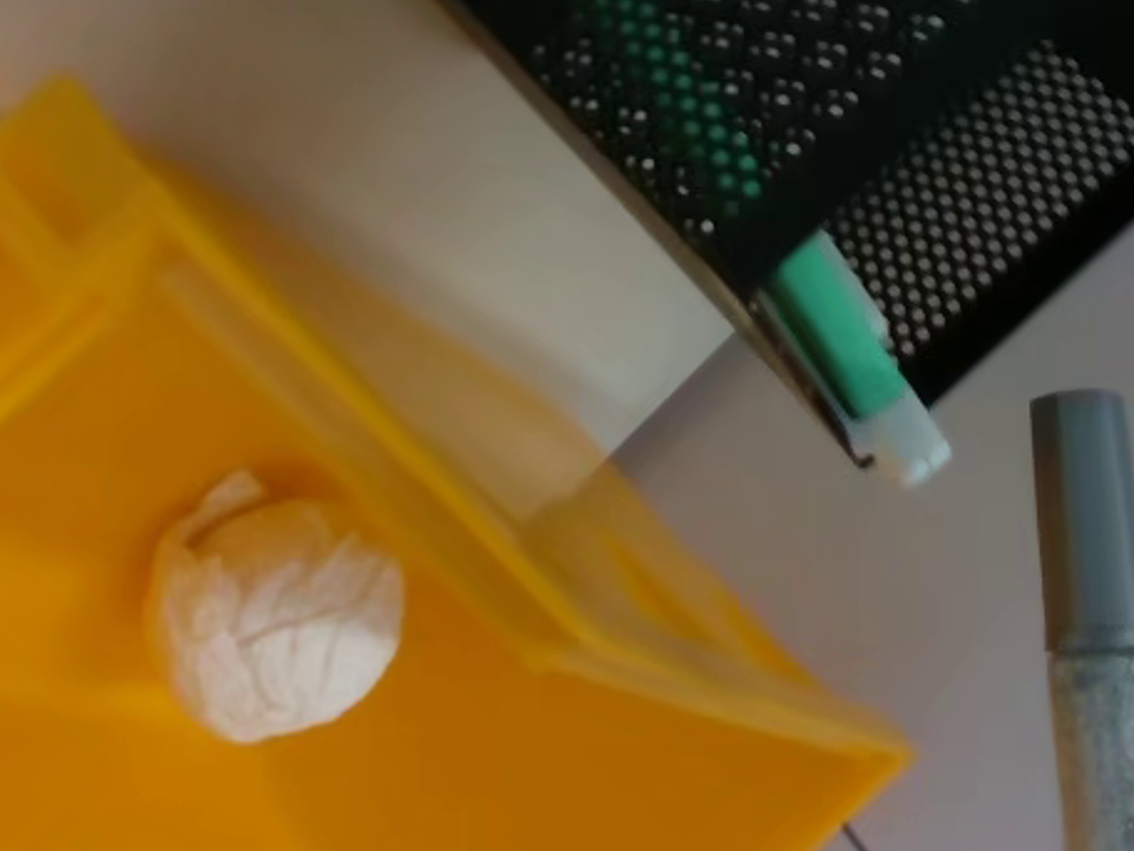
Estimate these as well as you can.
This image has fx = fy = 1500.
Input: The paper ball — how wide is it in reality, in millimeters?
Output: ~52mm
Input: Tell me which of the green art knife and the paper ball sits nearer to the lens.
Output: the green art knife
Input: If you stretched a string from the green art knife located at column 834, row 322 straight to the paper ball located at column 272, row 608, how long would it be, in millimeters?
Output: ~147mm
